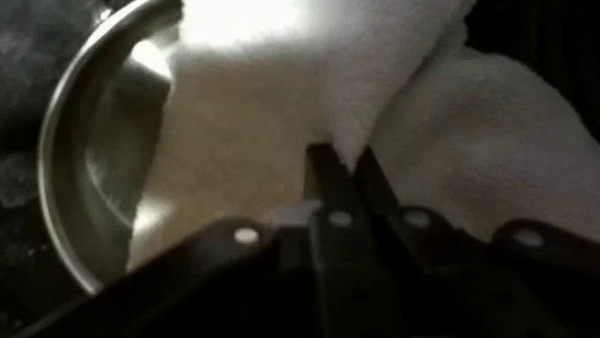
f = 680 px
What's the camera depth reading for the spot at pixel (316, 62) in metres?
=> 0.166
Tell me how far it is between the spot at pixel (548, 250) and the spot at pixel (527, 27). (in metres)
=> 0.148
Can you tell how far the spot at pixel (111, 78) is from the camera in metres?
=> 0.201
Say whether the spot at pixel (548, 250) is located less than 0.3 metres from the camera that shot this. Answer yes or no.
=> Yes
Along the viewing direction, how far away is the spot at pixel (527, 27) in metres?
=> 0.251
